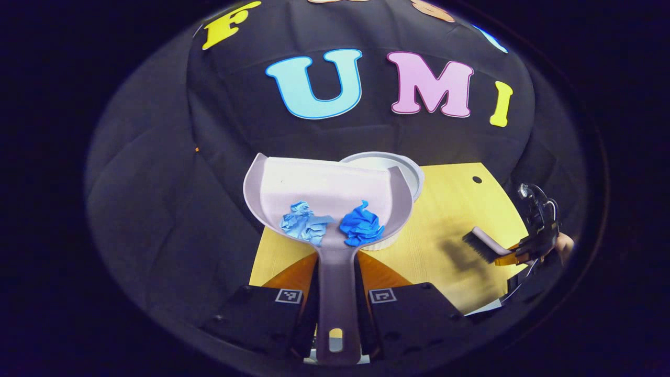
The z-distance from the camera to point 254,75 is 35 centimetres.
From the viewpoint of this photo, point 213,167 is 50 centimetres away.
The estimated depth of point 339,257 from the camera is 12 centimetres.
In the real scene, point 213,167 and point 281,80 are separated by 43 centimetres, point to point.
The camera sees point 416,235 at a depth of 45 centimetres.
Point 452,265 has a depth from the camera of 34 centimetres.
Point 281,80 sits 38 centimetres from the camera.
